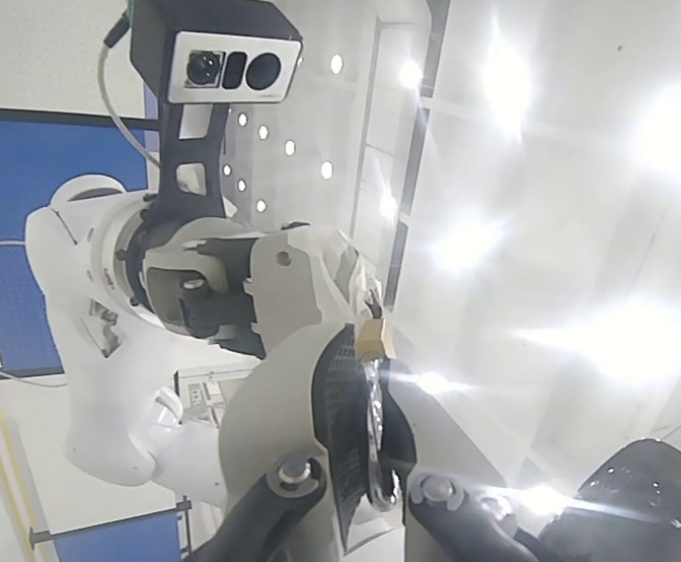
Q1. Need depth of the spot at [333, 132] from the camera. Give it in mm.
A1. 6499 mm.

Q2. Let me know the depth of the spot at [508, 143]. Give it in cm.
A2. 484.8 cm.

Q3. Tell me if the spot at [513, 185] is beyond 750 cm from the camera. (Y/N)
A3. N.

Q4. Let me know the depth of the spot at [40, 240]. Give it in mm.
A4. 325 mm.

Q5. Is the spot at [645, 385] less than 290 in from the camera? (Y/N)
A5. Y.

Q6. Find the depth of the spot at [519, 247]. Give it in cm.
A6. 480.0 cm.

